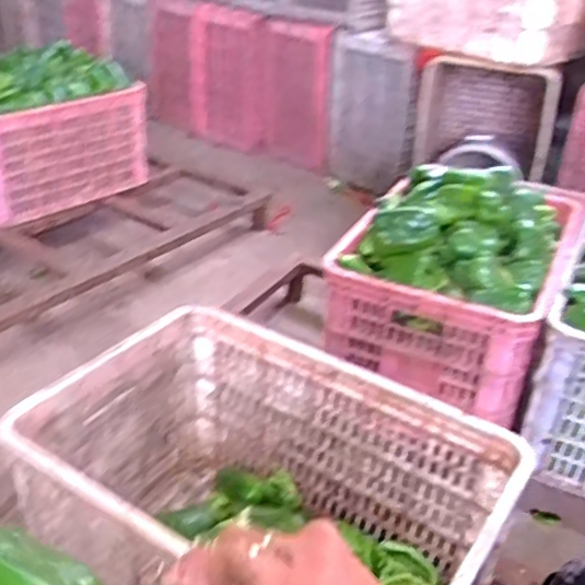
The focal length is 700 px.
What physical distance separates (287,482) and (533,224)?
0.53 meters

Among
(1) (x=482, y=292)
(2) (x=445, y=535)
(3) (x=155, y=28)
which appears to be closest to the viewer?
(2) (x=445, y=535)

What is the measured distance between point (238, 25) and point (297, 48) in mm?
216

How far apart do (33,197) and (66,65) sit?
31.7 centimetres

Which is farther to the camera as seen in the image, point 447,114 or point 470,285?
point 447,114

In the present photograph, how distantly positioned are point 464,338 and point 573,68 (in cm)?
66.9

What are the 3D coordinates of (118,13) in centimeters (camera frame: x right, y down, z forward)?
(-53.8, -86.1, 219.9)

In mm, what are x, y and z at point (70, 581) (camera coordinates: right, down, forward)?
(-115, 150, 353)

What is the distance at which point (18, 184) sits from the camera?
5.228ft

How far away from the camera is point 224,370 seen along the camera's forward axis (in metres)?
0.99

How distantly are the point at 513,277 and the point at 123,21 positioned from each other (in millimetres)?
1684

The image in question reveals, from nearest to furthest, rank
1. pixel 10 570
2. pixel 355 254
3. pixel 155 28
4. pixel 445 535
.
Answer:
pixel 10 570 → pixel 445 535 → pixel 355 254 → pixel 155 28

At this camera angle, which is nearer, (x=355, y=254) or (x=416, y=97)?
(x=355, y=254)

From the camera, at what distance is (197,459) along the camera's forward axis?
1081 mm

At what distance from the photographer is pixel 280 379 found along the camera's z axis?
93.5 centimetres

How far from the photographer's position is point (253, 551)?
0.34m

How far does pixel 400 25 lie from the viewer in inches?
62.79

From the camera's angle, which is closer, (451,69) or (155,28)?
(451,69)

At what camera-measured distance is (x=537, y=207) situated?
3.672 feet

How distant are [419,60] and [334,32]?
0.853ft

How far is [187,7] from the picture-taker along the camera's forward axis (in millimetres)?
2017

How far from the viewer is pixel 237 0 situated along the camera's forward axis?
1911 mm

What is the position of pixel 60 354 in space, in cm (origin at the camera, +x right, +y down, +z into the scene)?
(-51.1, 13.9, 152.9)
